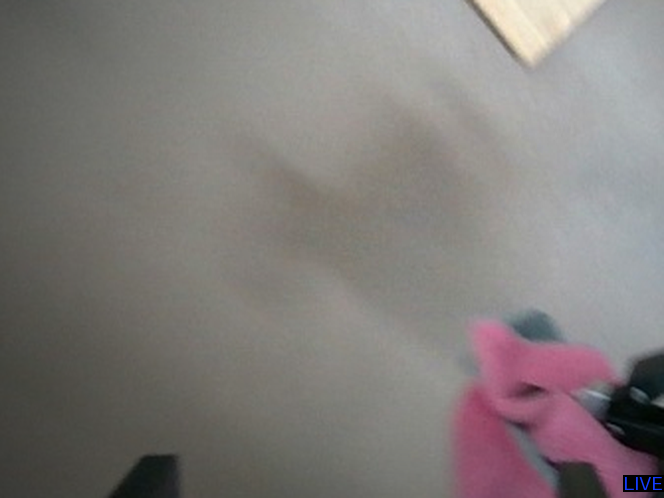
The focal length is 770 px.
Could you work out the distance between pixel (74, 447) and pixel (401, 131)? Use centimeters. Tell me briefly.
Around 31.7 centimeters.
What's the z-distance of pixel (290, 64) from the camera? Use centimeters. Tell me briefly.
Approximately 48.3 centimeters.
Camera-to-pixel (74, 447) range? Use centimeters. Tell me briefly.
Maybe 56.3 centimeters.
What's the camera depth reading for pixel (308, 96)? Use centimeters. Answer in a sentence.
I'd say 49.3 centimeters.
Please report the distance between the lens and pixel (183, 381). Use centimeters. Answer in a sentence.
It's about 55.6 centimeters away.
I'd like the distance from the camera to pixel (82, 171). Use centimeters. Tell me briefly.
Depth: 49.0 centimeters.
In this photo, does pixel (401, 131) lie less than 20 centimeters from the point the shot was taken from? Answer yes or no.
no
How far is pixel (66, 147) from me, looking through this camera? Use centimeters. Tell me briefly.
About 48.4 centimeters.
